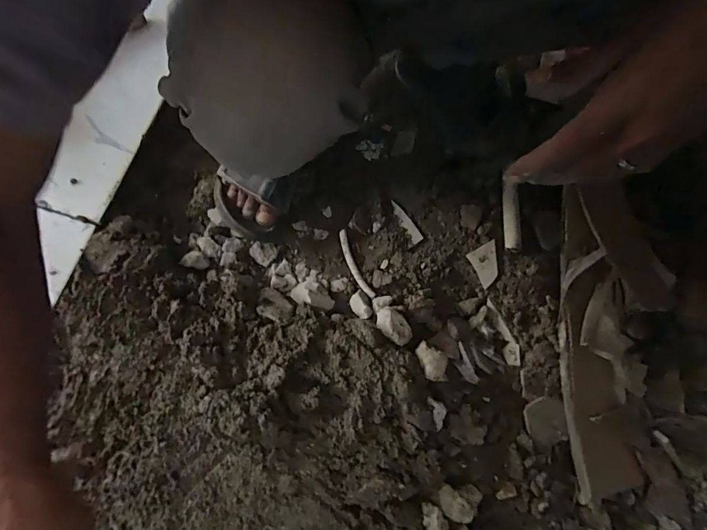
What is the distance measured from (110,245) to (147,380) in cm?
18.9

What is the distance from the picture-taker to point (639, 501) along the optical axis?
565mm

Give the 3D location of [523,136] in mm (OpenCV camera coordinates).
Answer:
(247, -188, 576)

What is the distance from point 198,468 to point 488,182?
53.4cm

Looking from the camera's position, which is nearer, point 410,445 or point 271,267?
point 410,445

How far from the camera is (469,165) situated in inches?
23.34

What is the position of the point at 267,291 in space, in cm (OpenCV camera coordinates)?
(-12.0, 3.7, 55.2)

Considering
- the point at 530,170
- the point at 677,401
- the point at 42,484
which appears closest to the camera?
the point at 530,170

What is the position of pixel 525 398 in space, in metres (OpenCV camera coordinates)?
(0.239, 0.185, 0.551)

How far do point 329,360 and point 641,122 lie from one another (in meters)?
0.393

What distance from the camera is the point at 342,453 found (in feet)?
1.529

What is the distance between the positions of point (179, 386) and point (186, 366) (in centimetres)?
2.4

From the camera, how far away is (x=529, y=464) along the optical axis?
20.22 inches

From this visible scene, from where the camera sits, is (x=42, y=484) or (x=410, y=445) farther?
(x=410, y=445)

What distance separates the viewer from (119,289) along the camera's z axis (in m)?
0.517

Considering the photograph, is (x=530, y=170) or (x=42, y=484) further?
(x=42, y=484)

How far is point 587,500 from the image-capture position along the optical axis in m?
0.506

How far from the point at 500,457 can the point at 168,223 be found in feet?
1.850

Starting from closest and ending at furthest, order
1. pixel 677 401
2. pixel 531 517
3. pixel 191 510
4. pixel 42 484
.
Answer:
pixel 42 484 < pixel 191 510 < pixel 531 517 < pixel 677 401

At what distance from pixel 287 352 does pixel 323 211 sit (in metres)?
0.225

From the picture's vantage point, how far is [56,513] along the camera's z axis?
327 millimetres

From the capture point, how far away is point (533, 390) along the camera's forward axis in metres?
0.552

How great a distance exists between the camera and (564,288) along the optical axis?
55.0cm
